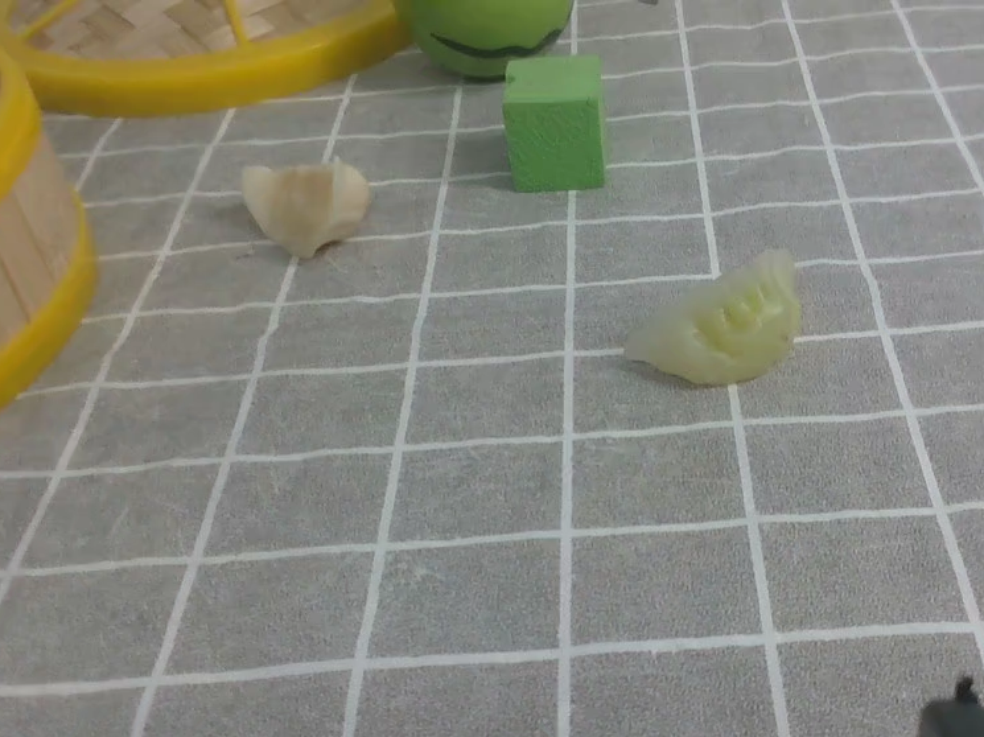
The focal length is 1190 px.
Compared to 0.055 meters, is the yellow-green dumpling wider? no
What's the overall length of the yellow-green dumpling, in m? Digits only. 0.049
